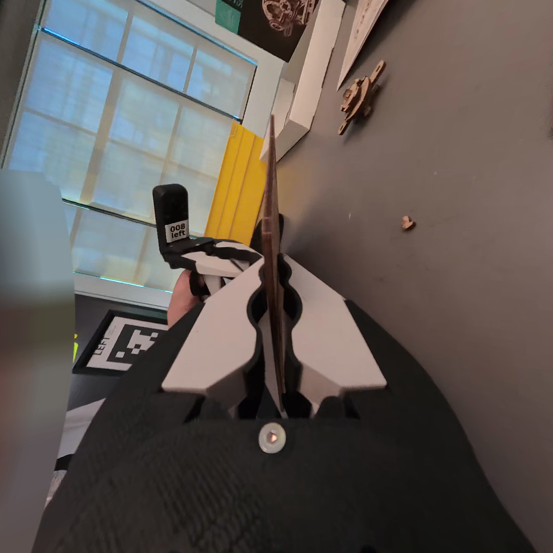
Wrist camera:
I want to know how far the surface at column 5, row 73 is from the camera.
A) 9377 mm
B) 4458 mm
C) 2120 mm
C

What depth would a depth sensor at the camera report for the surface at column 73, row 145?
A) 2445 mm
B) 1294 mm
A

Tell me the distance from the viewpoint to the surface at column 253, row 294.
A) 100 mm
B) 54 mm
A

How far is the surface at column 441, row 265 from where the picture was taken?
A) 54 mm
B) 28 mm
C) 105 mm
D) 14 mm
C

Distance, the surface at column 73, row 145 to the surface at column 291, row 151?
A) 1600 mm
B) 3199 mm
B

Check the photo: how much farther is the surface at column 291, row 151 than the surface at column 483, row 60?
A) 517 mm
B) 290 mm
B

